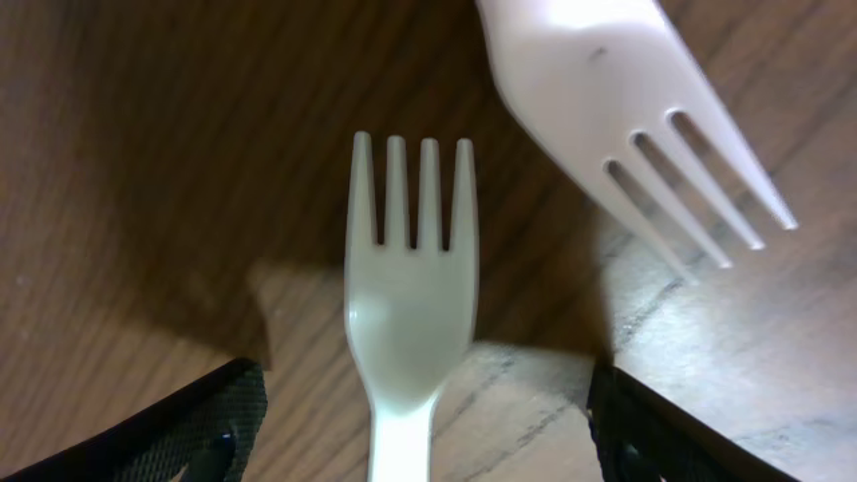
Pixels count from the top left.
- Does aligning the hand with the white plastic fork at 596,71 involve moving right? (Y/N)
- Y
- how much left or right till im lined up with the fork handle
Answer in millimetres. A rough figure will do. Write numbers in words.
- Left by six millimetres
- Determine the vertical component, in the gripper camera image, of the fork handle's offset from the gripper's pointing line. Answer in millimetres. A rough figure will do. Write numbers in words.
- Down by thirteen millimetres
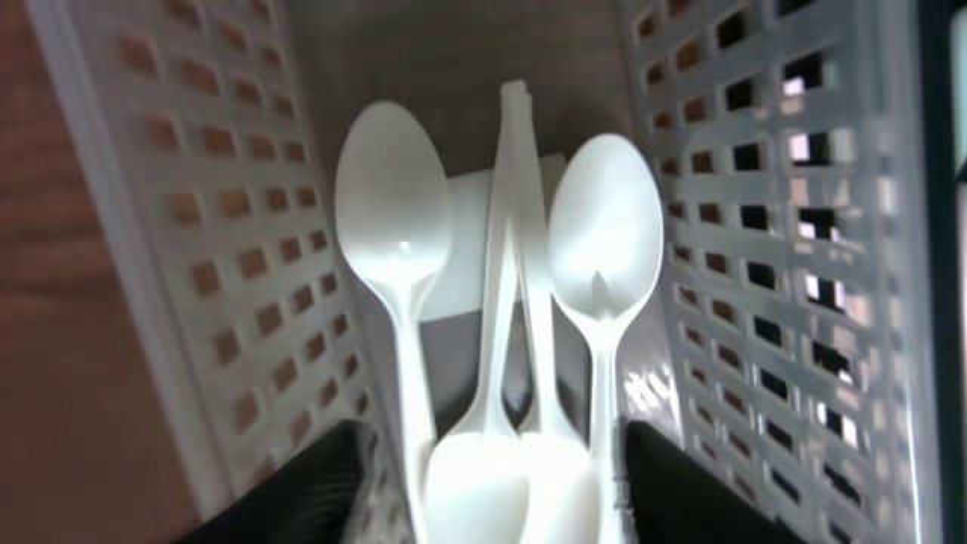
- Does aligning the hand with the white plastic spoon at 606,236 involve moving right? (Y/N)
- Y
- Determine the vertical component, in the gripper camera image, of the white plastic spoon at 606,236's offset from the gripper's pointing line. Answer in millimetres. A rough figure will do. Write numbers in words.
- Up by eighteen millimetres
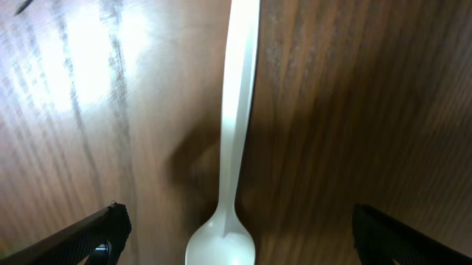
- Determine the vertical component, in the gripper camera image, of the white plastic spoon's offset from the gripper's pointing line. Answer in millimetres. A rough figure will do. Write numbers in words.
- Down by forty-one millimetres
